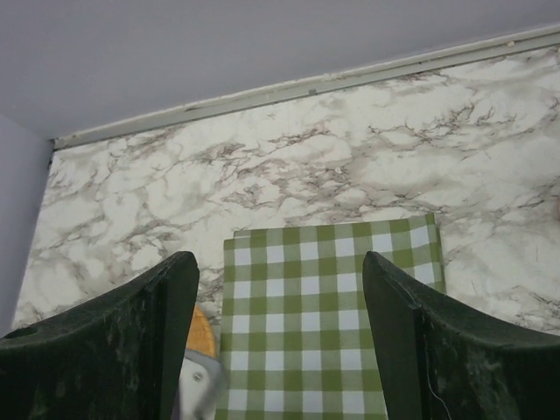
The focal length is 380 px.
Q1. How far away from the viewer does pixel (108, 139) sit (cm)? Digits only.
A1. 75.9

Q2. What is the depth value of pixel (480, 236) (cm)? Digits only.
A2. 46.5

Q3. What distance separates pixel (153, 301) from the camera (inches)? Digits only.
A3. 4.1

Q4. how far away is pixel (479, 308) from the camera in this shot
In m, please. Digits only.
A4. 0.438

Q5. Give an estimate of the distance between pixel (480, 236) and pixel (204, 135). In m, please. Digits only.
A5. 0.470

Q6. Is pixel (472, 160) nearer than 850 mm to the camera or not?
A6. yes

